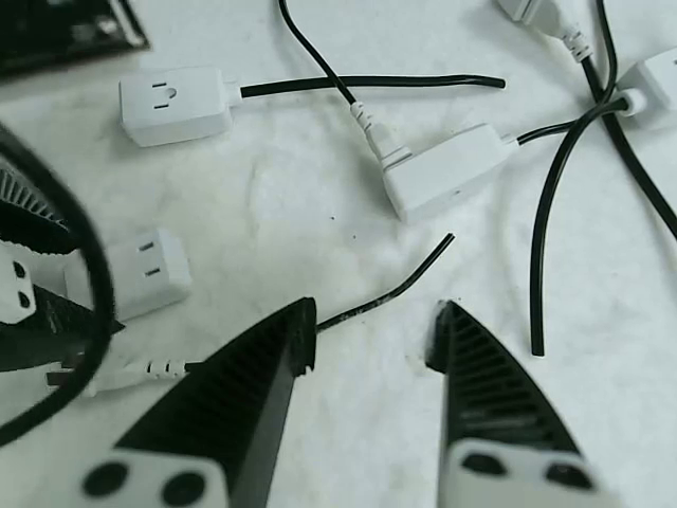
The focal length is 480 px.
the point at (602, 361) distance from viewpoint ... 0.20m
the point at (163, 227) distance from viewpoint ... 0.23m
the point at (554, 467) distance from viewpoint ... 0.08m
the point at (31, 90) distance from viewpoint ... 0.27m
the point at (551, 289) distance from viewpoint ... 0.21m
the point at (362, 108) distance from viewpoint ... 0.22m
